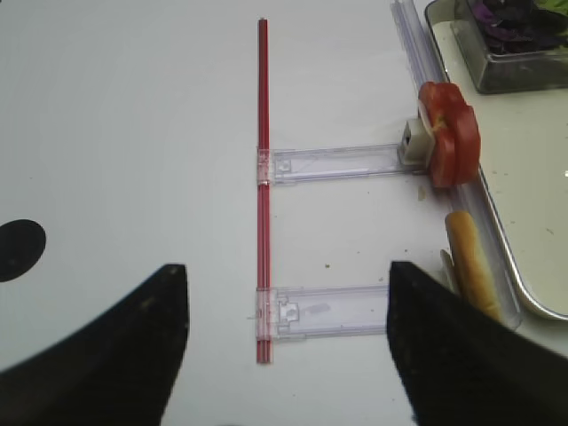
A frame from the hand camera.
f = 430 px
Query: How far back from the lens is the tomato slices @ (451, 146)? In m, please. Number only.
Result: 0.333
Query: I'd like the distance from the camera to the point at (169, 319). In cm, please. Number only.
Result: 10.3
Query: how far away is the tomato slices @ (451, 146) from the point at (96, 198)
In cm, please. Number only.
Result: 31.3
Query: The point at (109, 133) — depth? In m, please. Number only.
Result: 0.450
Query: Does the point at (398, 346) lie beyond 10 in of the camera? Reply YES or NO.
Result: NO
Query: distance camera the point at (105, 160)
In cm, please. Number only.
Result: 43.1
